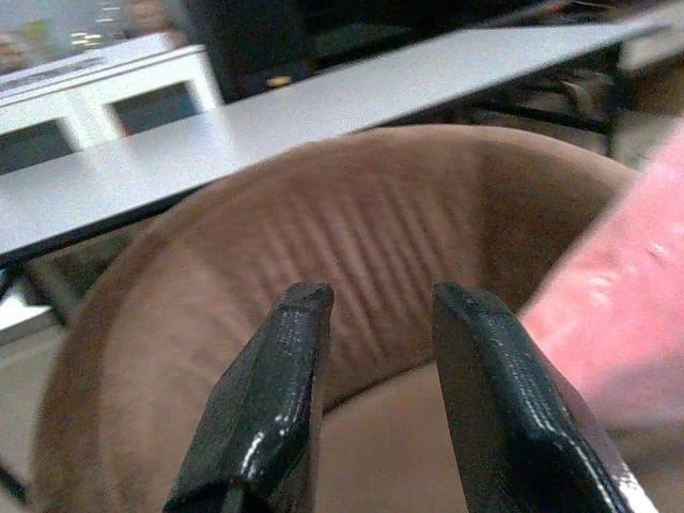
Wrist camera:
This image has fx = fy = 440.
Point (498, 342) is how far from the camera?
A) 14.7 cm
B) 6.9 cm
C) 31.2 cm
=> B)
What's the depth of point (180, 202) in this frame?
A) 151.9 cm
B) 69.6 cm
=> B)
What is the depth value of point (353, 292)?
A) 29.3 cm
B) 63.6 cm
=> B)
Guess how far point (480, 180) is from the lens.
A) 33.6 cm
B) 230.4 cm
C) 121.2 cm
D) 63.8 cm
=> D)
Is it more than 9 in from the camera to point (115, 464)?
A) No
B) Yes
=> B)
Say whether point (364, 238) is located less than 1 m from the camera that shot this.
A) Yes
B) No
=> A)
